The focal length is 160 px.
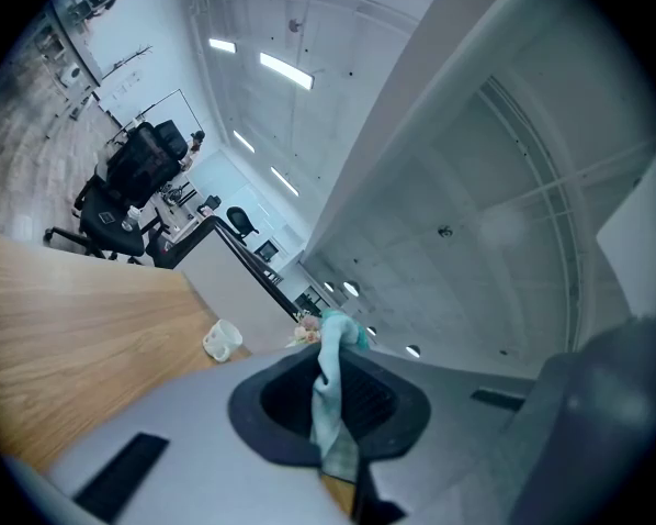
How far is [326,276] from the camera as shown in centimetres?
613.2

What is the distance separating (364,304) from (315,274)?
7.962 ft

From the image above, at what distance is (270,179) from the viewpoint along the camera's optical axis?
4.990 metres

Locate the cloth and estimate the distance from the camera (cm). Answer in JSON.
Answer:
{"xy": [334, 405], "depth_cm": 8.0}

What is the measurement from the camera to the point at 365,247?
4727 millimetres

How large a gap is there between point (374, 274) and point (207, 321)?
203.90 inches

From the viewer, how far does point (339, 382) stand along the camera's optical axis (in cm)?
8.3

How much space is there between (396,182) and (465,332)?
4263mm

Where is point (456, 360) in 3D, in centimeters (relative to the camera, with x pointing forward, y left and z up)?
(431.2, -437.4, -329.6)

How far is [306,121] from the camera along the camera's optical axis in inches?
108.03

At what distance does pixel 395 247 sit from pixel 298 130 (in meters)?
3.501

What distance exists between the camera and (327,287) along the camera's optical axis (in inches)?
239.00

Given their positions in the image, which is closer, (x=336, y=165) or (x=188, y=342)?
(x=188, y=342)

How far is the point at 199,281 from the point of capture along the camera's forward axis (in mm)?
583

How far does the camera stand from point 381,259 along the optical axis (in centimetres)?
460.2

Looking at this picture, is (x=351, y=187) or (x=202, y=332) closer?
(x=202, y=332)

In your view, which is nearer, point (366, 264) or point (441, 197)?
point (441, 197)

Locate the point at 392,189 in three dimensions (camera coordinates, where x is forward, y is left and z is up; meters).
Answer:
(2.839, -1.196, 1.355)
